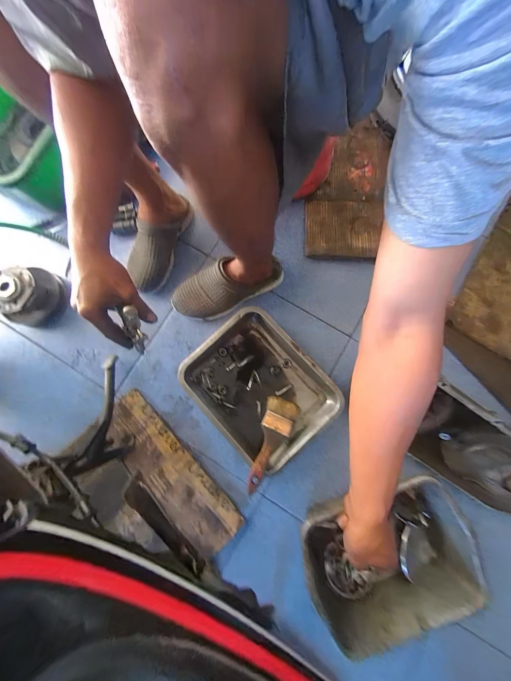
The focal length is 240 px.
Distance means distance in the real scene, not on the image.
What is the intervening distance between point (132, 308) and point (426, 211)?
13.03 inches

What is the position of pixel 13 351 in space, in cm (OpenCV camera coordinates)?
(-58.3, 2.7, 56.8)

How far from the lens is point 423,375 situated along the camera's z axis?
245 mm

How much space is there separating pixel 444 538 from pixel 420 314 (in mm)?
503

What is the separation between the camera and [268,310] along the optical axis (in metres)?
0.57

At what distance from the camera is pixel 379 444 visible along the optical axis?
0.900 ft

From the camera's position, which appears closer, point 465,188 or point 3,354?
point 465,188

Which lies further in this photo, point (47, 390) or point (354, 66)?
point (47, 390)

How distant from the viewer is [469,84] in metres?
0.12

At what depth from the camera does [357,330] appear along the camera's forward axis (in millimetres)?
558

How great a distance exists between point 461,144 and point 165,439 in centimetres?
59.5

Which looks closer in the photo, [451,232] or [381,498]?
[451,232]

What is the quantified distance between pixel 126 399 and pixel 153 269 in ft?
0.99

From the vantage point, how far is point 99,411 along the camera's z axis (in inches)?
21.35

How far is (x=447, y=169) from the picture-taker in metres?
0.14

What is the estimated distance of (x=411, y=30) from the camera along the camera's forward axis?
124mm

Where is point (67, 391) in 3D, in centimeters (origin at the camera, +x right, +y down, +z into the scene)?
(-43.5, 11.8, 54.6)

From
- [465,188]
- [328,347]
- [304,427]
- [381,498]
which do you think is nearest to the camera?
[465,188]

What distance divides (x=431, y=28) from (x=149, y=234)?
0.53 metres

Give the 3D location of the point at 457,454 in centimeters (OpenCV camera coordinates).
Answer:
(40.7, 23.0, 47.6)

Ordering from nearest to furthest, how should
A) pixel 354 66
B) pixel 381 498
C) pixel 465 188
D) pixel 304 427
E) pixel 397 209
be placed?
pixel 465 188
pixel 397 209
pixel 354 66
pixel 381 498
pixel 304 427

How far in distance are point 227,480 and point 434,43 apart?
2.016 feet

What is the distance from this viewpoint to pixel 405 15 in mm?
122
